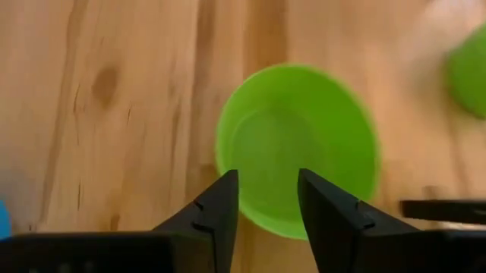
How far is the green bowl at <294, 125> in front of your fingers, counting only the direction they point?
about 11.0 centimeters
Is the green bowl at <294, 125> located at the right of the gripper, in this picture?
yes
